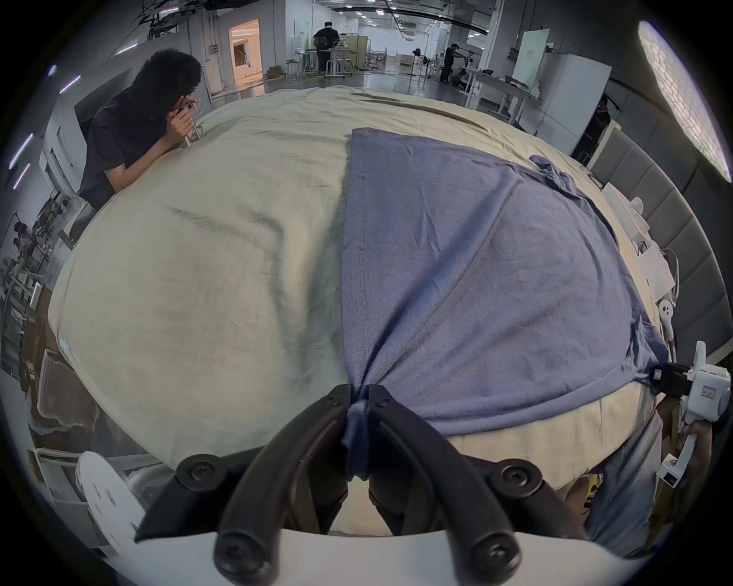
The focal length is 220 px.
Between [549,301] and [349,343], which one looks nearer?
[349,343]

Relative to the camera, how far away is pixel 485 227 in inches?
8.77

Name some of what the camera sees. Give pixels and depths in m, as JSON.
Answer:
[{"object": "blue shirt", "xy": [467, 277], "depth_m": 0.191}]

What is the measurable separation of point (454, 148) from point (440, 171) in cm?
12.8

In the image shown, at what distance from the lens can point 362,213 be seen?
0.220 metres

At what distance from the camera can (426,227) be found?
21.7 cm

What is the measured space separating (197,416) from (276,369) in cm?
8.2

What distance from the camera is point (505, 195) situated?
278mm

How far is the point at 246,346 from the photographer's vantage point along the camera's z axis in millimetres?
148

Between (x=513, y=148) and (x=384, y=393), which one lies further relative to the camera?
(x=513, y=148)

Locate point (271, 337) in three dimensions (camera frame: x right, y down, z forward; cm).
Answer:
(-7.2, 3.3, 15.3)

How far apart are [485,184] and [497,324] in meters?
0.242

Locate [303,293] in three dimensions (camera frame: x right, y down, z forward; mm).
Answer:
(-51, 0, 172)

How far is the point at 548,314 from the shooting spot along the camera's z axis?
181 mm

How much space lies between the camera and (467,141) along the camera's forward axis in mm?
378

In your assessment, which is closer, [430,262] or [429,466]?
[429,466]

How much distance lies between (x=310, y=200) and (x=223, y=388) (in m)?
0.208

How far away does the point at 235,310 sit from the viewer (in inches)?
6.33
